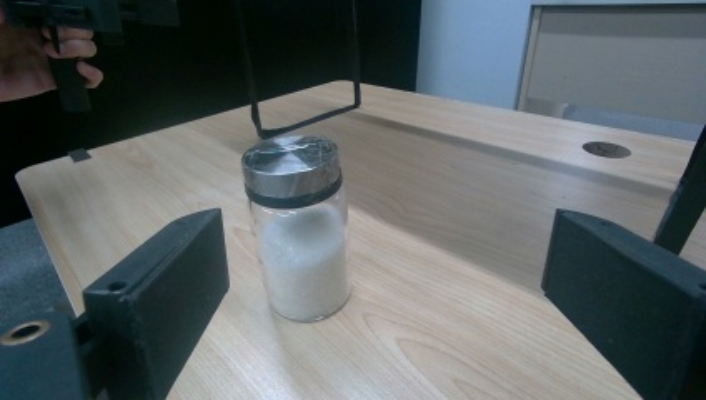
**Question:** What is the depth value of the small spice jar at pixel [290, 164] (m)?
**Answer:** The small spice jar at pixel [290, 164] has a depth from the camera of 0.207 m.

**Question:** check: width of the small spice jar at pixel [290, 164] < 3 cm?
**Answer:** no

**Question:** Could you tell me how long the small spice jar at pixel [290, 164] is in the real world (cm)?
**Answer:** Along its longest axis, the small spice jar at pixel [290, 164] measures 12.5 cm.

